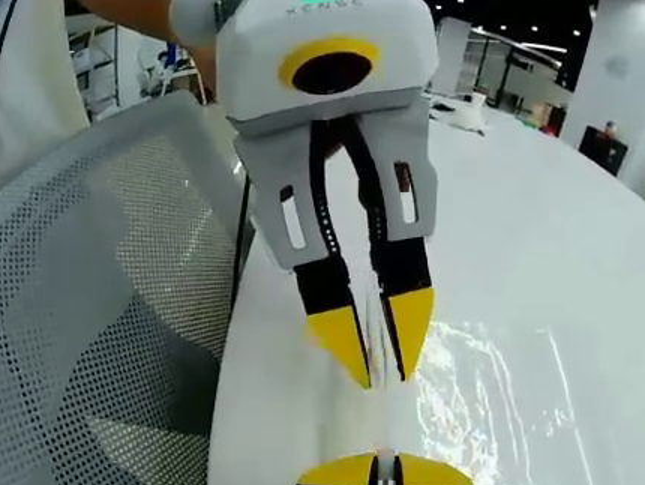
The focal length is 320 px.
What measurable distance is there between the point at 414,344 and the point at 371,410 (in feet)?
0.205

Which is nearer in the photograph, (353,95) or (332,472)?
(332,472)

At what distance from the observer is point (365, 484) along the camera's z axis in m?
0.068

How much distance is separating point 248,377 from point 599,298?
368mm

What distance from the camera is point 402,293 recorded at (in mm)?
135

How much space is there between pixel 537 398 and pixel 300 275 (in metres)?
0.185

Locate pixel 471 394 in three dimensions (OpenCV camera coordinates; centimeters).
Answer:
(9.6, 9.8, 17.2)

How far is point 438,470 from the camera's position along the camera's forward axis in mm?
76

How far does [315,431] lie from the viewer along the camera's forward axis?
0.156 m

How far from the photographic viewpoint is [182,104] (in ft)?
0.904

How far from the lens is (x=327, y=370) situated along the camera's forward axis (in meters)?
0.190

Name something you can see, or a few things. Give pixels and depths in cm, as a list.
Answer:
- bag [494, 403]: 16.5 cm
- table [623, 292]: 26.6 cm

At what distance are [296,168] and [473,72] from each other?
6.079 meters

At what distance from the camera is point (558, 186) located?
1.770 ft

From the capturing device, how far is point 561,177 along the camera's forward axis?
0.602 meters

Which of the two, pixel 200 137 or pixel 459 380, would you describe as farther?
pixel 200 137

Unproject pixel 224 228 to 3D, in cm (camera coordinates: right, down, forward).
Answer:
(-10.0, -1.6, 31.2)

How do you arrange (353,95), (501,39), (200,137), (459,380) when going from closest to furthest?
1. (353,95)
2. (459,380)
3. (200,137)
4. (501,39)
